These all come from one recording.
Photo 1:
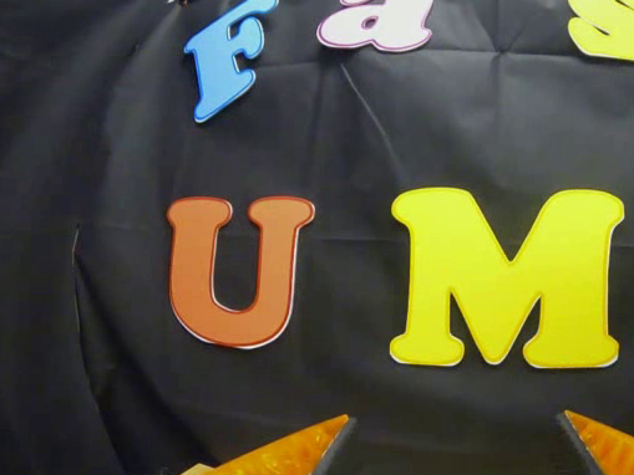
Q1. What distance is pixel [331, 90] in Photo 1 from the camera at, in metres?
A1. Roughly 0.626 m from the viewpoint.

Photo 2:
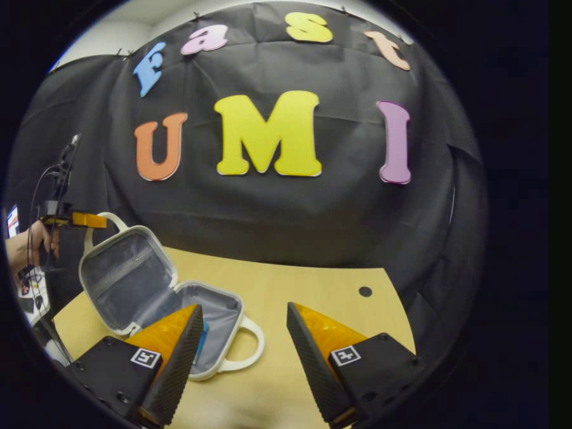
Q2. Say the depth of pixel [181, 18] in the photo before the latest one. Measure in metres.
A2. It's roughly 0.845 m from the lens.

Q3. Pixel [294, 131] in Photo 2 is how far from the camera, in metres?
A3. Maybe 0.624 m.

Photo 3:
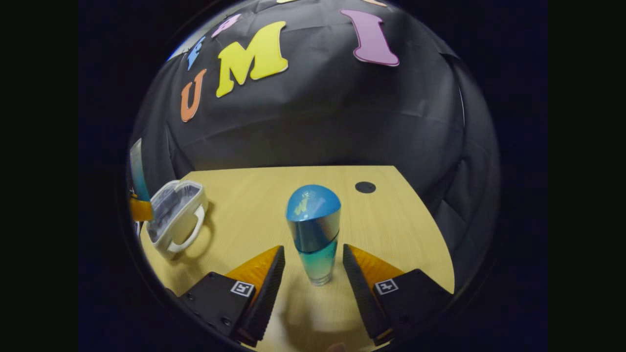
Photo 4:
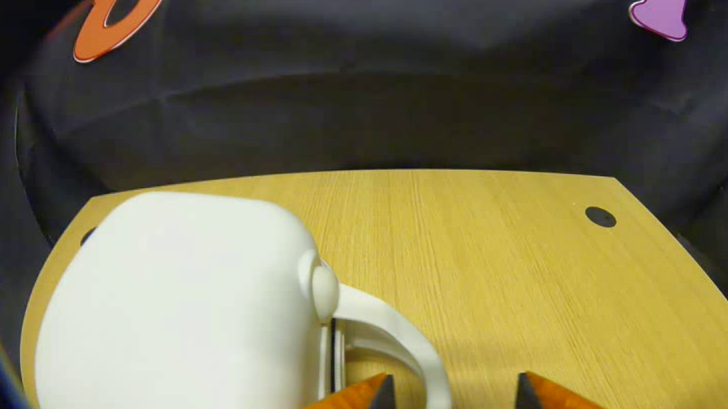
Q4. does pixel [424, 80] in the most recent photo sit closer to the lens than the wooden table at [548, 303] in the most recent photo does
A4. no

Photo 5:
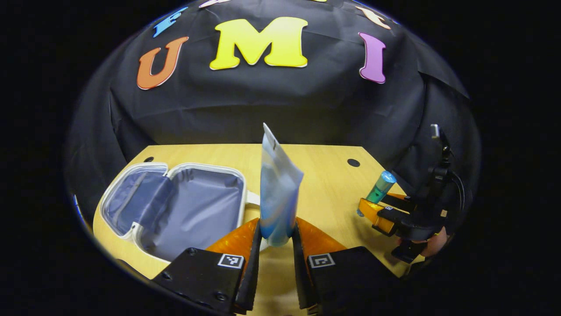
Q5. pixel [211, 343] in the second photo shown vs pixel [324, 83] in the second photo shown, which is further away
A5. pixel [324, 83] in the second photo shown

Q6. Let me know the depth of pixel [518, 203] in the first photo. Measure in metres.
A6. 0.495 m from the camera.

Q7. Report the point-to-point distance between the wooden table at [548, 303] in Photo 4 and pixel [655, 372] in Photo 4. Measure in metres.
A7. roughly 0.158 m

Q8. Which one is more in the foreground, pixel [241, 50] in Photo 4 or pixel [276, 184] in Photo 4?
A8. pixel [241, 50] in Photo 4

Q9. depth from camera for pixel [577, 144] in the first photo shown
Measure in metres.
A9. Roughly 0.454 m from the viewpoint.

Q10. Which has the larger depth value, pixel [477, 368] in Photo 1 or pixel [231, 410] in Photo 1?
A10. Farther: pixel [231, 410] in Photo 1

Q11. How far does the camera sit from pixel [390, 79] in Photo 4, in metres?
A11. The camera is 0.419 m from pixel [390, 79] in Photo 4.

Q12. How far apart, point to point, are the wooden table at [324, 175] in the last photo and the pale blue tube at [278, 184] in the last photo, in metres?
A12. I'd say 0.364 m.

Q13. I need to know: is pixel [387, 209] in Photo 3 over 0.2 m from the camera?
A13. yes

